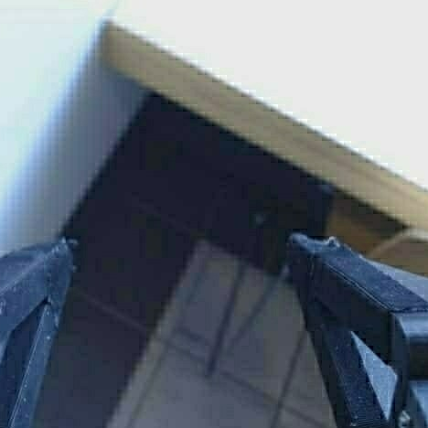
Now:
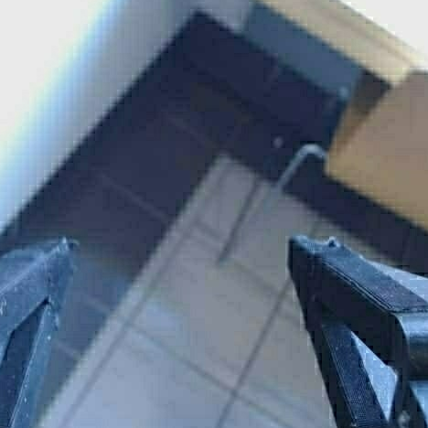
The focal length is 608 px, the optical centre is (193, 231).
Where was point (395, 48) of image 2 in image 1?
out of view
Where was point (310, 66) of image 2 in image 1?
out of view
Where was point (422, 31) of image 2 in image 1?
out of view
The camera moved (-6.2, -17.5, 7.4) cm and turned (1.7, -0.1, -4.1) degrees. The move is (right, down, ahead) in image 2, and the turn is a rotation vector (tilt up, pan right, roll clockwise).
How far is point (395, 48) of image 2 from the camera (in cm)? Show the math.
Match in image 1: out of view, so can't triangulate
Depth ≈ 84.0 cm
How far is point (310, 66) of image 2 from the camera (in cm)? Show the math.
Match in image 1: out of view, so can't triangulate
Depth ≈ 158.4 cm
